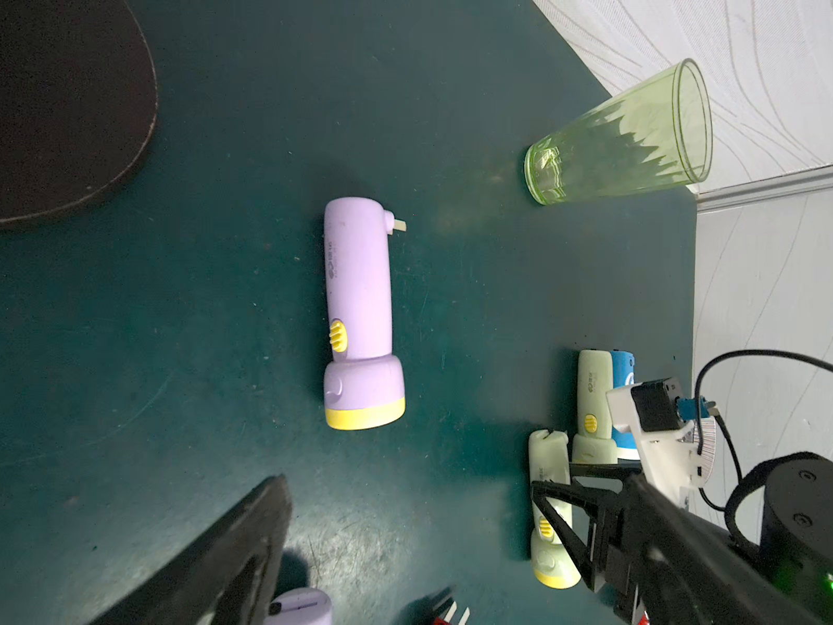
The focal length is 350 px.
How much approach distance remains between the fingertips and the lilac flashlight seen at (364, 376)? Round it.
about 9 centimetres
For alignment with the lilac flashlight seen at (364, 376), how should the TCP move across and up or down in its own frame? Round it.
5 centimetres left, then 3 centimetres down
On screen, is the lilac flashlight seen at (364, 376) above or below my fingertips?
above
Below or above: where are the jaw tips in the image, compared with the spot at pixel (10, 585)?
above
